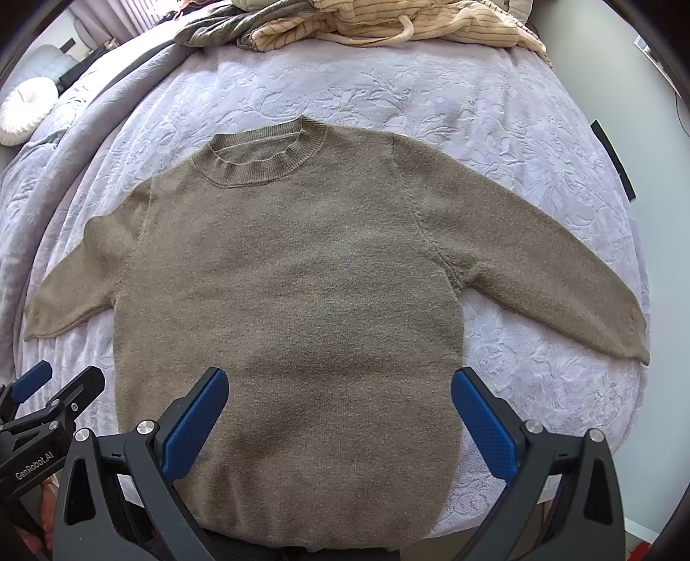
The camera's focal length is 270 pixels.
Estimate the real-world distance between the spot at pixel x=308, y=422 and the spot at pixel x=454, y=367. 5.0 inches
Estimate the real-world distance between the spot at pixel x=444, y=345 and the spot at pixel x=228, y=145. 12.1 inches
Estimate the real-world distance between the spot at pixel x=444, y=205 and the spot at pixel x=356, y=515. 11.8 inches
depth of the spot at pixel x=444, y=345 8.0 inches
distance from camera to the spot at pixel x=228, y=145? 9.9 inches
